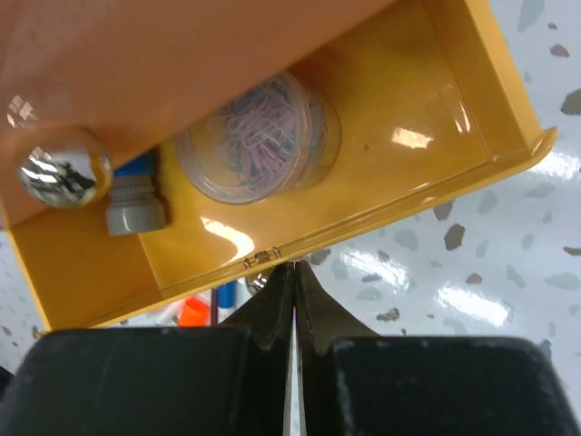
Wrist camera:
- depth from camera for point (163, 403)
Round it.
- 0.03 m.
- Now determine: point (391, 395) or point (46, 183), which is farther from the camera?
- Point (46, 183).
- whats closer to the camera point (544, 281) or point (556, 391)
- Point (556, 391).
- Which one is less deep in the scene, point (552, 252) or point (44, 236)?
- Point (44, 236).
- Roughly how far is point (163, 403) from point (46, 183) in the actual scene? Round it.
- 0.09 m.
- How much is the distance from point (544, 281) to point (391, 395)? Round it.
- 0.27 m.
